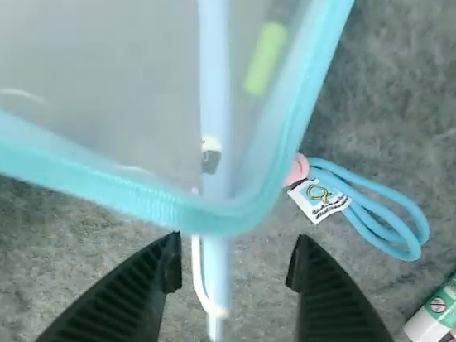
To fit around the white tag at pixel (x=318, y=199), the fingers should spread 22mm.
